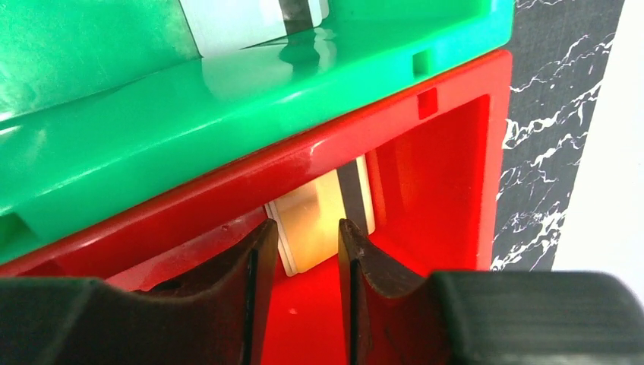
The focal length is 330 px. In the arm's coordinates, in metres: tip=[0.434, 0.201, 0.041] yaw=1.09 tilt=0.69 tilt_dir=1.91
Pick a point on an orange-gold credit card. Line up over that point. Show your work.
Orange-gold credit card: at (332, 198)
Where the gripper would land: (286, 207)
Error right in the image ≈ 0.027 m
Error up in the image ≈ 0.000 m
Image right, in the arm's axes = (cos(yaw), sin(yaw)) = (cos(1.09), sin(1.09)) = (0.462, 0.887)
Image up, in the arm's axes = (-sin(yaw), cos(yaw)) = (-0.887, 0.462)
Move = error right × image right + error up × image up = 0.027 × (0.462, 0.887) + 0.000 × (-0.887, 0.462) = (0.012, 0.024) m
Target = tip + move = (0.434, 0.201) + (0.012, 0.024) = (0.446, 0.225) m
Length of the move = √(0.012² + 0.024²) = 0.027 m
Lined up before the move (within 0.02 m)? 0.027 ≥ 0.02, so no
